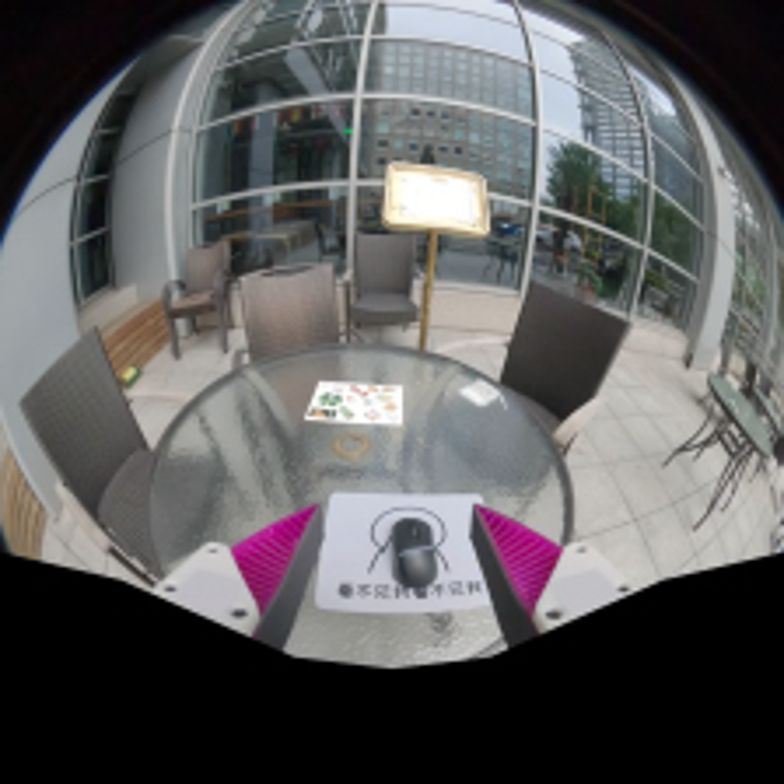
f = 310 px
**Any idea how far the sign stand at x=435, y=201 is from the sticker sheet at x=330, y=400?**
Approximately 35.8 in.

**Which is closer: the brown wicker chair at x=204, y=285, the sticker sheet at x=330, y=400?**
The sticker sheet.

